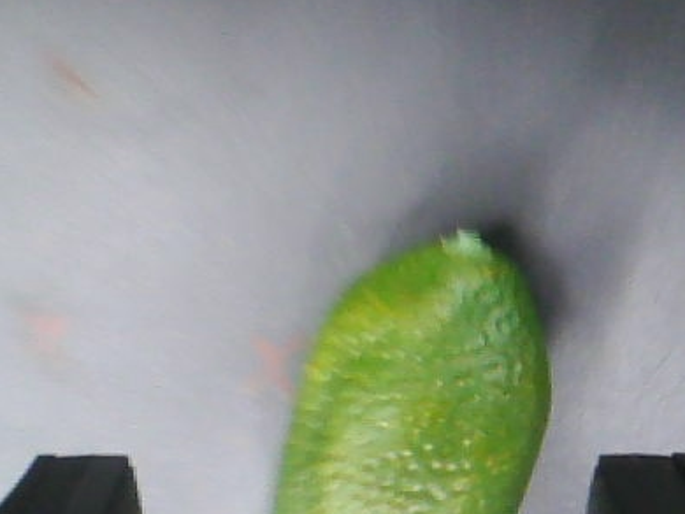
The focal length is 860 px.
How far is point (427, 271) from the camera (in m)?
0.169
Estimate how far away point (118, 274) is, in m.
0.200
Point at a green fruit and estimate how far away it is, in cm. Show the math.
Pixel: (422, 404)
Edges: (298, 402), (532, 464)
Apparent size = sqrt((532 - 298)**2 + (464 - 402)**2) = 242 px
Physical size ~ 4.8 cm
Depth = focal length * physical size / apparent size = 860 * 4.8 / 242 = 17.1 cm
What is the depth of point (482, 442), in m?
0.161
